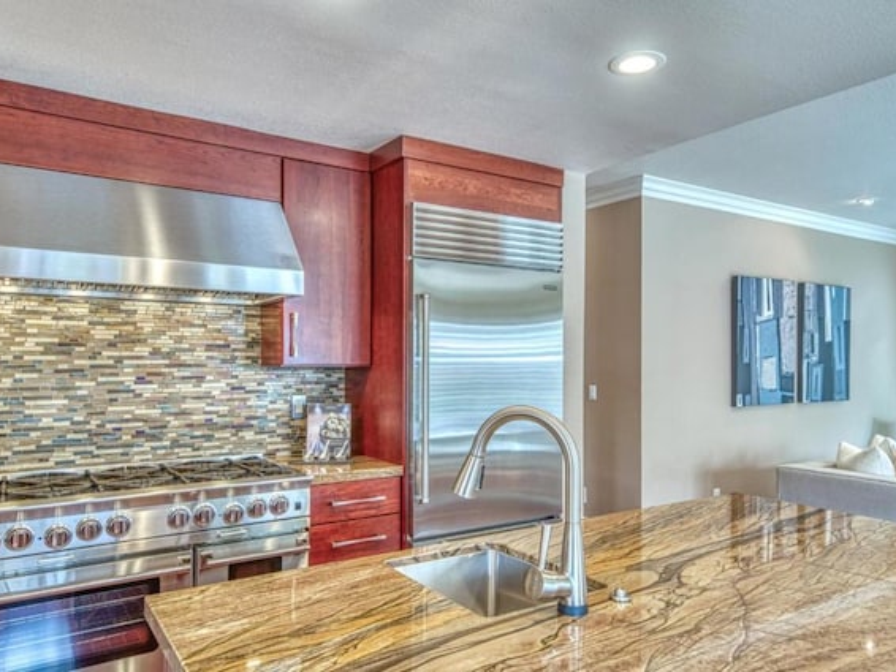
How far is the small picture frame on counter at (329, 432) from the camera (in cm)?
318.0
